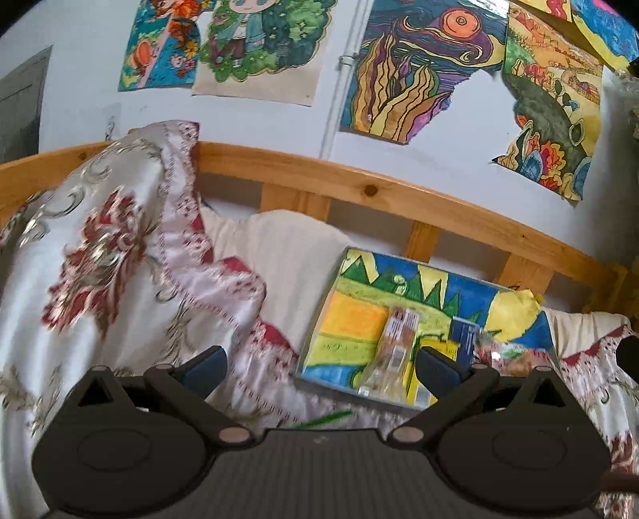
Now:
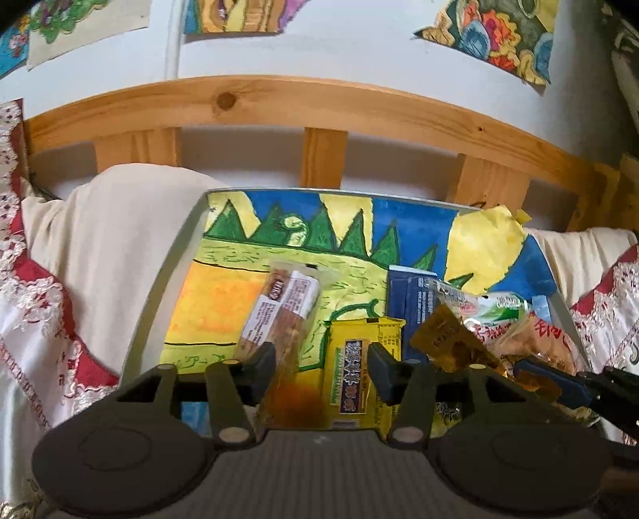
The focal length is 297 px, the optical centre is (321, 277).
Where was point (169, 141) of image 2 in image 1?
[324, 204]
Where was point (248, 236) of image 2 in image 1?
[370, 282]
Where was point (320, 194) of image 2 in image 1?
[418, 265]
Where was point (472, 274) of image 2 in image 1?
[501, 330]
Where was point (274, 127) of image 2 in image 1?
[396, 215]
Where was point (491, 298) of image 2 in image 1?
[509, 345]
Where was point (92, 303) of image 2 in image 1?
[272, 297]
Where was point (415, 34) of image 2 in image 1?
[493, 160]
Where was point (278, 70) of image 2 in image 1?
[400, 172]
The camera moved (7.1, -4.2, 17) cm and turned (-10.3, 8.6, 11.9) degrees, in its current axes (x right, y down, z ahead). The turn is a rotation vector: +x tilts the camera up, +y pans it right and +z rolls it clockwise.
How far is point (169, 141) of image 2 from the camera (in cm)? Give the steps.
Match in image 1: (324, 204)
Lens distortion: too large to triangulate
Depth: about 26.9 cm
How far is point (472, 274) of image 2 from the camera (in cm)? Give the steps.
Match in image 1: (501, 330)
Lens distortion: too large to triangulate
Depth: about 27.3 cm
